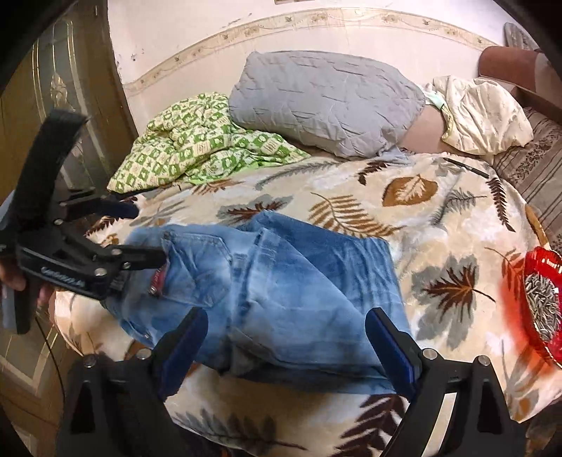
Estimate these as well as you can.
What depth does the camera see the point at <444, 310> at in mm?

Around 189 millimetres

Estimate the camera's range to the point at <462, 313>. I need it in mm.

Around 180 millimetres

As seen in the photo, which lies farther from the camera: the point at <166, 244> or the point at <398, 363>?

The point at <166, 244>

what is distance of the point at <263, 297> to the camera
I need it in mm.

Around 186 millimetres

